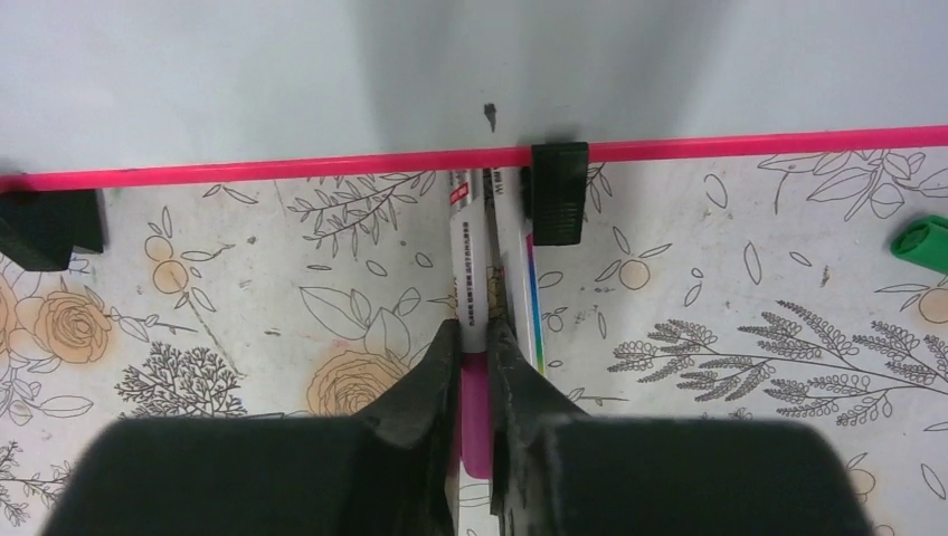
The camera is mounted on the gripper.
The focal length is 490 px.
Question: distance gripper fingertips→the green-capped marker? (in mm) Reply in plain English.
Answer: The green-capped marker is located 124 millimeters from the end effector's fingertips.

